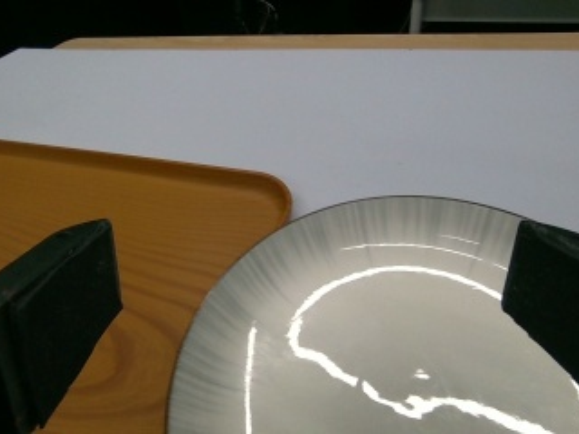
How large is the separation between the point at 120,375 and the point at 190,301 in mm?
48

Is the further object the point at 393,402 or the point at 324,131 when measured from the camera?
the point at 324,131

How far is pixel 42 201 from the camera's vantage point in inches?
11.47

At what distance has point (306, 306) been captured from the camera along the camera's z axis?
0.624 ft

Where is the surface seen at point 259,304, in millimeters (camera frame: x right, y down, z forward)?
(-14, 41, 185)

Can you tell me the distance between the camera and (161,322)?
198mm

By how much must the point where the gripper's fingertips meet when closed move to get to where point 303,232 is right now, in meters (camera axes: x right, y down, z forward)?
(0.002, 0.001, 0.085)

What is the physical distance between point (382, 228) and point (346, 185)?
68 mm

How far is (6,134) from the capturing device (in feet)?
1.279

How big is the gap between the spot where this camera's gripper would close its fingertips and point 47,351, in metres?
0.068

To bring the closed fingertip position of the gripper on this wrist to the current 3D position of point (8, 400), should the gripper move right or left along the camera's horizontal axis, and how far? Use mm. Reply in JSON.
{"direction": "left", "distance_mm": 46}

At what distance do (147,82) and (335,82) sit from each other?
213 millimetres

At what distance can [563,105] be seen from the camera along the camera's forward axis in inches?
11.61

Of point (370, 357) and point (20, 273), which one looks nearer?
point (20, 273)

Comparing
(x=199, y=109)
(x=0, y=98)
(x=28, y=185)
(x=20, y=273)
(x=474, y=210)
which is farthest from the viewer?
(x=0, y=98)

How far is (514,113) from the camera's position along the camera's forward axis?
0.971 ft

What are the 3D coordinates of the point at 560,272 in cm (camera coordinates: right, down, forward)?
(5.3, 1.1, 7.8)

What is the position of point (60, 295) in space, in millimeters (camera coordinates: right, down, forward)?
(-39, 14, 66)

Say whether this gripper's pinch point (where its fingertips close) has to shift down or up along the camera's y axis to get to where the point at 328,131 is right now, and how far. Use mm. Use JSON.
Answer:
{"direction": "up", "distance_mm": 74}

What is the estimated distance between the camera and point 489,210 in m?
0.186

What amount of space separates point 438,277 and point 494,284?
24mm

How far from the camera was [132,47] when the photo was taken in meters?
0.580

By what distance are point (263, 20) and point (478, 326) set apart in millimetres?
1833

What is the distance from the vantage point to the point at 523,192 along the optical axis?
237 mm

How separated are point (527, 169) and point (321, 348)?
17.8cm

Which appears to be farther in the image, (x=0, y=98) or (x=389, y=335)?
(x=0, y=98)

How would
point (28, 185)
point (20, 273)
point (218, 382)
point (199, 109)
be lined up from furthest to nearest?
point (199, 109), point (28, 185), point (218, 382), point (20, 273)
